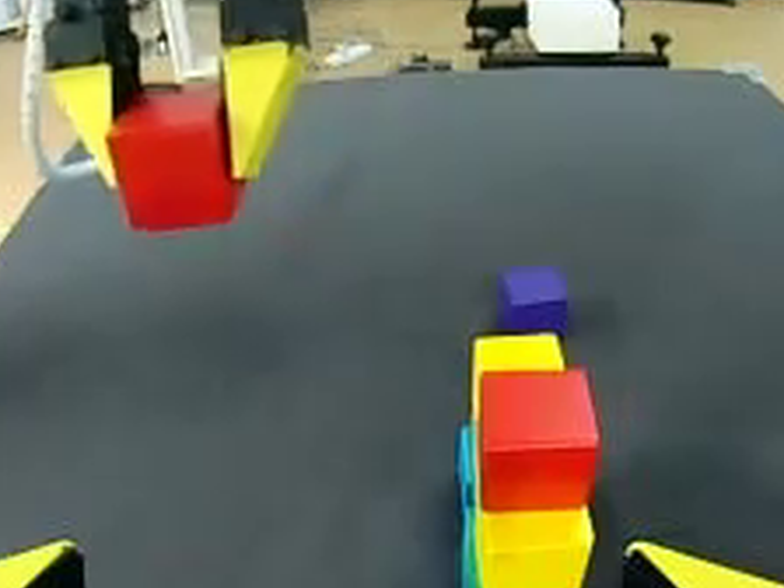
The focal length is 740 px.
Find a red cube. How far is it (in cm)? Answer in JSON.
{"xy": [540, 425], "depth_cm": 19.2}
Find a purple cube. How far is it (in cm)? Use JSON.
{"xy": [533, 295], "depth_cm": 37.8}
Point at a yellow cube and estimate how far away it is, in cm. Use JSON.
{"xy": [533, 551], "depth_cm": 19.6}
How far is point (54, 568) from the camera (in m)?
0.092
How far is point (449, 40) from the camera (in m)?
3.103
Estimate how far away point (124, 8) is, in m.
0.197
